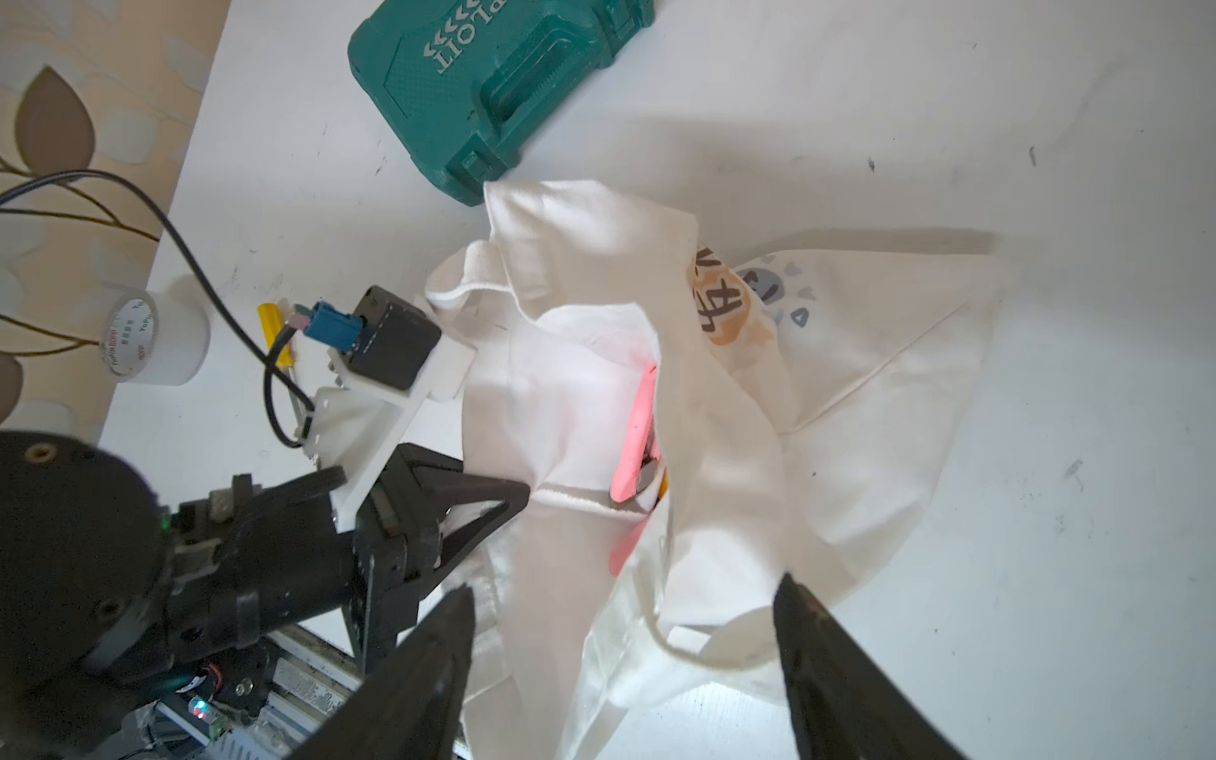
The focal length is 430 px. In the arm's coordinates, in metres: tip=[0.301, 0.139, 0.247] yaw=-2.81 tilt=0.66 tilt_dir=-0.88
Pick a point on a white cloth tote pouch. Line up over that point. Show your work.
White cloth tote pouch: at (855, 395)
Going straight down, the gripper lands at: (700, 495)
Offset right in the picture ≈ 0.095 m
Offset up in the picture ≈ 0.065 m
Picture right, in the arm's axes = (cos(yaw), sin(yaw)) = (cos(-2.81), sin(-2.81)) = (-0.946, -0.326)
Picture up, in the arm's axes = (-sin(yaw), cos(yaw)) = (0.326, -0.946)
Move = offset right × picture right + offset up × picture up = 0.095 × (-0.946, -0.326) + 0.065 × (0.326, -0.946) = (-0.069, -0.092) m
Target = tip + move = (0.301, 0.139) + (-0.069, -0.092) = (0.232, 0.047) m
Distance to move = √((-0.069)² + (-0.092)²) = 0.115 m
Lined up to begin with (within 0.02 m)? 0.115 ≥ 0.02, so no
